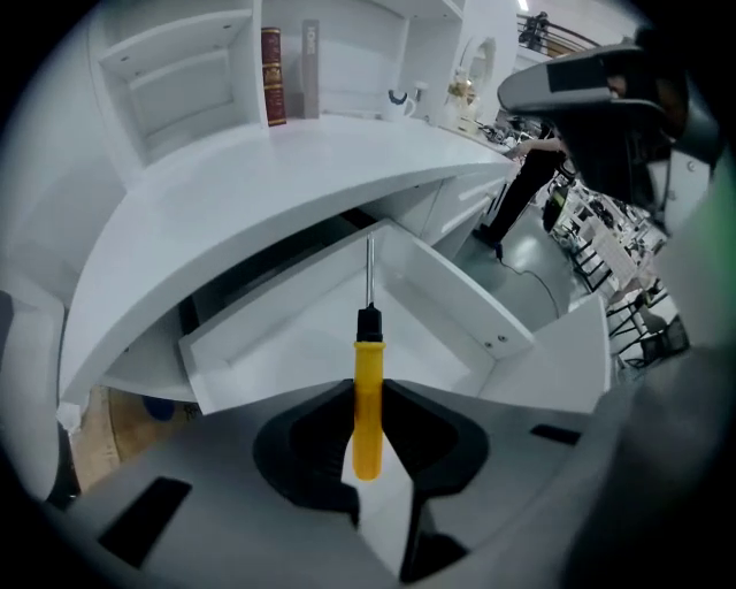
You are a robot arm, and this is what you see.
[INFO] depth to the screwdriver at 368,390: 9.6 cm
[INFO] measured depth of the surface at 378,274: 30.1 cm
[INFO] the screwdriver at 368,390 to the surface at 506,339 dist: 24.9 cm
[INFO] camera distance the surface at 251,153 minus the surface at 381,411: 4.4 cm
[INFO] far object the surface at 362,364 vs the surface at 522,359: the surface at 522,359
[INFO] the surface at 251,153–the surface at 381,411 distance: 26.8 cm
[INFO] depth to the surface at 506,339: 22.2 cm
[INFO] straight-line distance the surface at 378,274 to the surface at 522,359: 26.9 cm
